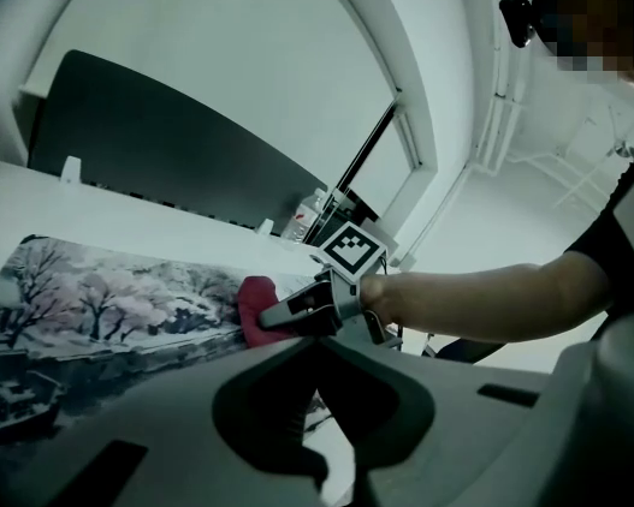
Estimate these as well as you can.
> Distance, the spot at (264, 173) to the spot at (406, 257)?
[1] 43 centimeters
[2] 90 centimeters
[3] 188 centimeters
3
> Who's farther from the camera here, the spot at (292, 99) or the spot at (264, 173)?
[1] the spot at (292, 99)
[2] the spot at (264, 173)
1
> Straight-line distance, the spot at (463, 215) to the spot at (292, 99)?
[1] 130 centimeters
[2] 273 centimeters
2
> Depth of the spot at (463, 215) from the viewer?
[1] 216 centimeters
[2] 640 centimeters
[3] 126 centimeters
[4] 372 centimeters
1
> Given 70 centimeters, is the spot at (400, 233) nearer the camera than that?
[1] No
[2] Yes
1
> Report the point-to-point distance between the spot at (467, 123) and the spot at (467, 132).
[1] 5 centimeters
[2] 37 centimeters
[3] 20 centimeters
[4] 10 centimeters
3
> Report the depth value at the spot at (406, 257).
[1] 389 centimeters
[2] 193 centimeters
2
